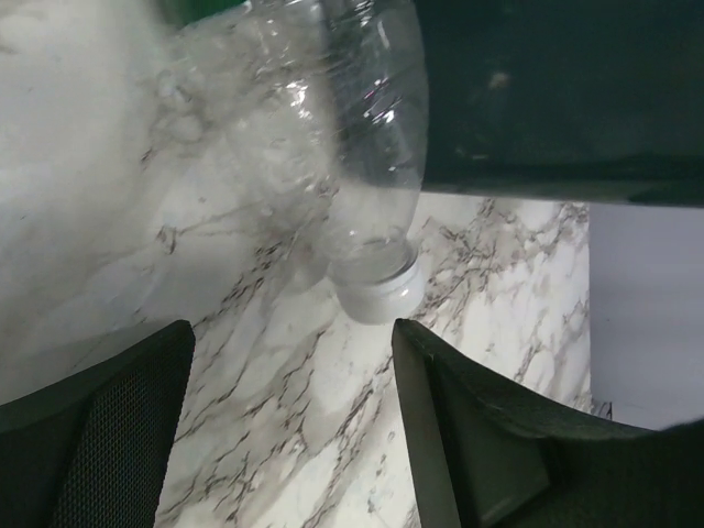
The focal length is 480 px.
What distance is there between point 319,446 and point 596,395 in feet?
1.824

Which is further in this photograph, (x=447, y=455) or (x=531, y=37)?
(x=531, y=37)

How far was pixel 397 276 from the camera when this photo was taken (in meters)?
0.166

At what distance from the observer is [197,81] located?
147 mm

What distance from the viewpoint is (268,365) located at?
18.1cm

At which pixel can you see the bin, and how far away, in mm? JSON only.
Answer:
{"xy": [604, 99], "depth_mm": 128}

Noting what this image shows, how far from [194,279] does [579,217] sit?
0.438m

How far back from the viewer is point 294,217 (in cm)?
18.4

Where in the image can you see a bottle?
(355, 144)

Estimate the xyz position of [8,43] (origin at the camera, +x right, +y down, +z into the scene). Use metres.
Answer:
(-0.081, -0.052, 0.106)

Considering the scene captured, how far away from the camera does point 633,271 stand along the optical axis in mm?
546

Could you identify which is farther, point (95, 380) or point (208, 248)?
point (208, 248)

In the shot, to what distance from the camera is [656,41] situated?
0.384 ft

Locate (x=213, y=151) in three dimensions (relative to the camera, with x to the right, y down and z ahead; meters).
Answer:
(-0.045, -0.037, 0.153)

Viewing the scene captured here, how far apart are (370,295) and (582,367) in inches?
18.56

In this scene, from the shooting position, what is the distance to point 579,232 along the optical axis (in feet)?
1.619

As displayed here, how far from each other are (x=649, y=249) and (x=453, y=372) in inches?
20.58

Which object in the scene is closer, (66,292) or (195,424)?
(66,292)

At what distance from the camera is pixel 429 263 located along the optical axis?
268 millimetres
